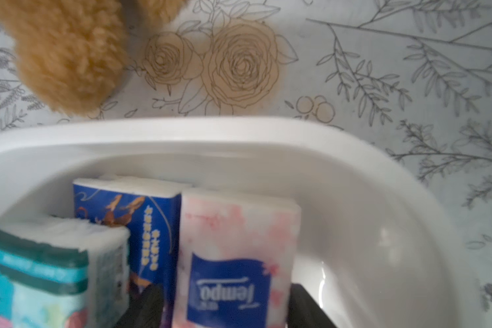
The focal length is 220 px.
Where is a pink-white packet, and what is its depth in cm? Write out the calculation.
Pixel: (238, 229)
Edges: (177, 277), (289, 287)
Size in pixels = sqrt((289 - 177)**2 + (287 - 277)**2) = 112 px
True size ~ 4.6 cm
Distance from the camera = focal length * true size / size in pixels = 220 * 4.6 / 112 = 9.0 cm
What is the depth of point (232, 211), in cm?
8.7
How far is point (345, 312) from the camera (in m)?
0.108
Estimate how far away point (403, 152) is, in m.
0.107
